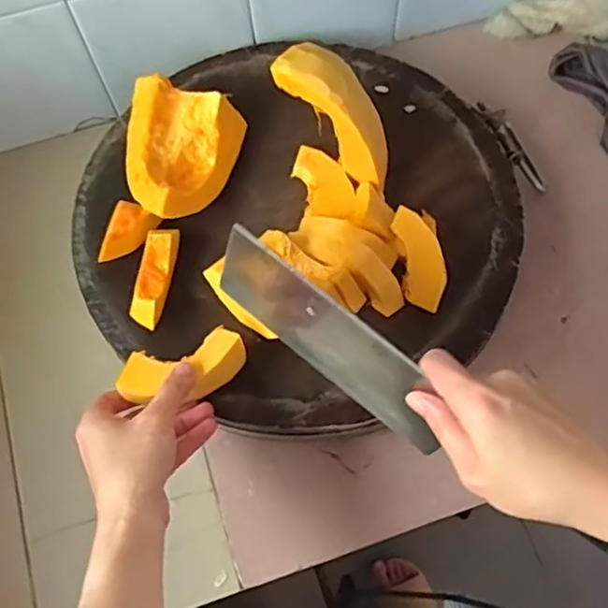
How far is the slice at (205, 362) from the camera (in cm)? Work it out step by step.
Opposite edges: (116, 390), (246, 352)
True size ≈ 9.8 cm
Size in pixels = sqrt((246 - 116)^2 + (390 - 352)^2) = 135 px
Focal length ≈ 620 px
Distance from the camera = focal length * true size / size in pixels = 620 * 9.8 / 135 = 45.0 cm
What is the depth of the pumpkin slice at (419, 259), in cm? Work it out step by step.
Opposite edges: (411, 210), (430, 312)
True size ≈ 8.2 cm
Size in pixels = sqrt((430 - 411)^2 + (312 - 210)^2) = 104 px
Distance from the camera = focal length * true size / size in pixels = 620 * 8.2 / 104 = 48.9 cm
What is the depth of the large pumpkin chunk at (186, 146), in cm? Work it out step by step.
Opposite edges: (164, 77), (164, 219)
True size ≈ 11.9 cm
Size in pixels = 219 - 77 = 142 px
Distance from the camera = focal length * true size / size in pixels = 620 * 11.9 / 142 = 52.0 cm
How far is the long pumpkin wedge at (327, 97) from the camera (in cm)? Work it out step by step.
Opposite edges: (277, 57), (383, 191)
True size ≈ 13.1 cm
Size in pixels = sqrt((383 - 277)^2 + (191 - 57)^2) = 171 px
Distance from the camera = focal length * true size / size in pixels = 620 * 13.1 / 171 = 47.5 cm
